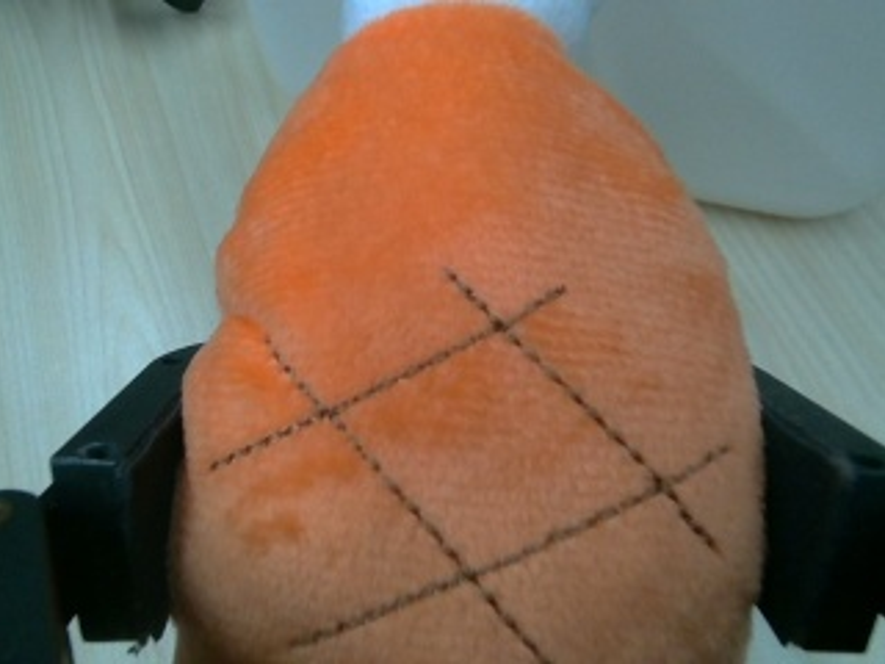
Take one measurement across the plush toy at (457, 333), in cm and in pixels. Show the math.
Real size ≈ 5.7 cm
Opposite edges: (217, 333), (739, 333)
Size in the image = 739 - 217 = 522 px
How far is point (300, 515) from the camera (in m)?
0.057
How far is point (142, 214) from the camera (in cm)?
24.3
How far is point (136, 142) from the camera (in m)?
0.257
